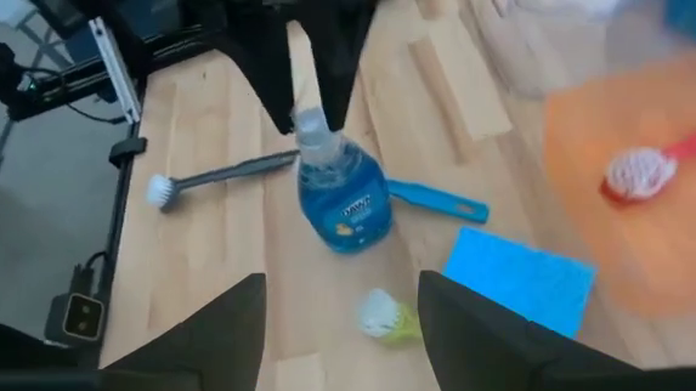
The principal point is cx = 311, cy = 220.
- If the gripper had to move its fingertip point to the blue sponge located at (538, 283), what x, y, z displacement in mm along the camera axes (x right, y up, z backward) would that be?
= (171, -30, -198)
